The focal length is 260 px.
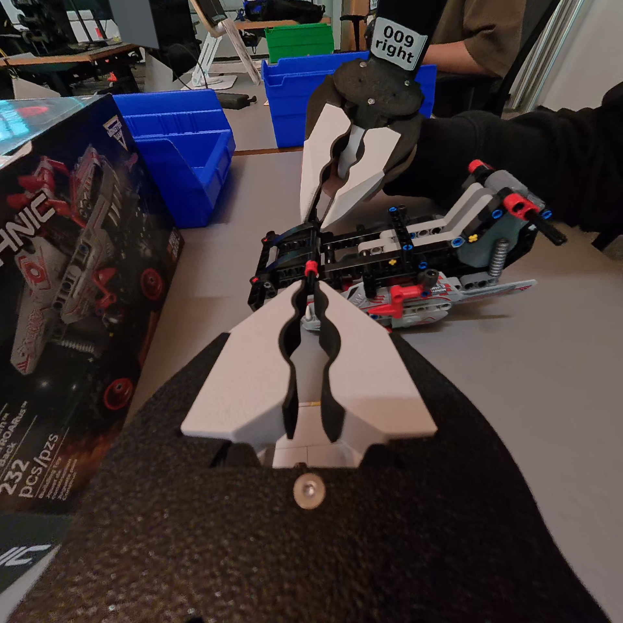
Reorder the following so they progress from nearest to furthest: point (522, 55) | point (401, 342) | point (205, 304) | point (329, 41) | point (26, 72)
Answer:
point (401, 342) → point (205, 304) → point (522, 55) → point (329, 41) → point (26, 72)

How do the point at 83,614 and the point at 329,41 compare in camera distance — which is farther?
the point at 329,41

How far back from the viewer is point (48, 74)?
207.9 centimetres

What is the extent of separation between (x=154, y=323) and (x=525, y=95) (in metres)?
4.225

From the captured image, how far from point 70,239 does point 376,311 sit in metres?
0.189

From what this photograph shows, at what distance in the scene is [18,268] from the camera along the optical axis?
0.122 m

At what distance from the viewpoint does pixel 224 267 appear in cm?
28.2

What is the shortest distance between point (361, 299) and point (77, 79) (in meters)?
3.518

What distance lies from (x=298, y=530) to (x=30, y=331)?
0.155 meters

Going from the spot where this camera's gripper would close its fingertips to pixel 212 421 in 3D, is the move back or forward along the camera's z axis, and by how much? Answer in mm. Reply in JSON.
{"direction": "back", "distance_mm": 86}

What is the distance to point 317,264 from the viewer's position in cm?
15.4

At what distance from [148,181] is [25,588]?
0.284 metres

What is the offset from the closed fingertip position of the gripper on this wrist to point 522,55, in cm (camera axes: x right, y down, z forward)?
(63.7, -75.7, 63.5)

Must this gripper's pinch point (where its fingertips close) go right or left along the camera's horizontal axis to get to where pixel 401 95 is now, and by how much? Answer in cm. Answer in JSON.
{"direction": "right", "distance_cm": 7.2}

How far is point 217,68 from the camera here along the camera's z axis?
3.659 feet

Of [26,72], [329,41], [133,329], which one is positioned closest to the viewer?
[133,329]

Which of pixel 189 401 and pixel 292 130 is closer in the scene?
pixel 189 401

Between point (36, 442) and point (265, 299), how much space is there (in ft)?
0.434

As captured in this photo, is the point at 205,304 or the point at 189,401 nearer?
the point at 189,401

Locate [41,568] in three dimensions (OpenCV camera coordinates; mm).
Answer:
(-139, 132, 135)

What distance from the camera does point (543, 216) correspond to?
0.140 metres

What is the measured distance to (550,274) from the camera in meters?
0.252

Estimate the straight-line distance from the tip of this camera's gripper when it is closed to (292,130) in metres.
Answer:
0.446

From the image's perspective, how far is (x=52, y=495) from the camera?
126mm

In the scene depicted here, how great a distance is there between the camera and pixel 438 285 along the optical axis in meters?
0.168

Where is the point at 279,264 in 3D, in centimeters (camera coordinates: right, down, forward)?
(-2.0, -3.0, 16.7)

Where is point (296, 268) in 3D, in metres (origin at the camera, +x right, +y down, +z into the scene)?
(-0.010, -0.028, 0.167)
